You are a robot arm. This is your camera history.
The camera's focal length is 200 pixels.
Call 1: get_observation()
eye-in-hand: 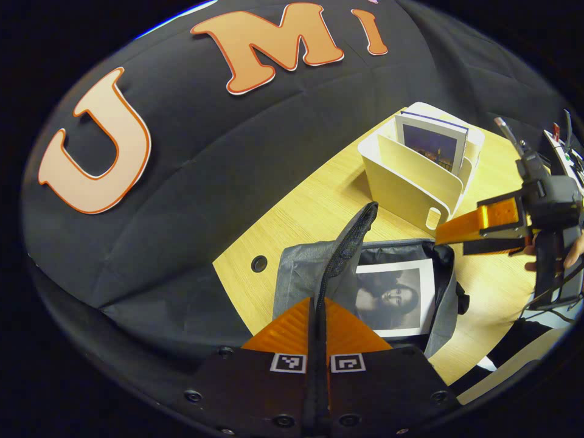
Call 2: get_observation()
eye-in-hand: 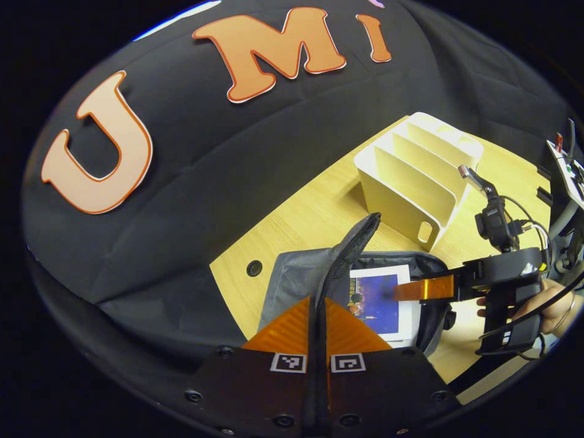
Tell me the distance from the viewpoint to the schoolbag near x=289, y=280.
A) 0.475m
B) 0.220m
A
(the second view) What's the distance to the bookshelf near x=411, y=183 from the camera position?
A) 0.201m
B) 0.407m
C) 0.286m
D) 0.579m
B
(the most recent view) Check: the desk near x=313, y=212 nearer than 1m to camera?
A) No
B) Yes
B
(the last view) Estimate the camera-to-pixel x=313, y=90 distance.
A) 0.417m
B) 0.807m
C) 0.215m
A
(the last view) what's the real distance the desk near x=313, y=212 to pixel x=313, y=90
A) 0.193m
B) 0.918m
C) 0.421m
C
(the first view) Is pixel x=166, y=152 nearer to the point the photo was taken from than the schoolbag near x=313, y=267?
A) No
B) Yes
B
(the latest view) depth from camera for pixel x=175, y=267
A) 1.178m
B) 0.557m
B
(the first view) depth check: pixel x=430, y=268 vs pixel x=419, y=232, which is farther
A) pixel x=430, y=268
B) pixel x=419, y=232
B
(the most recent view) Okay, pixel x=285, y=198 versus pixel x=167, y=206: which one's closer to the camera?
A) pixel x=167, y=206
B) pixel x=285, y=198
A
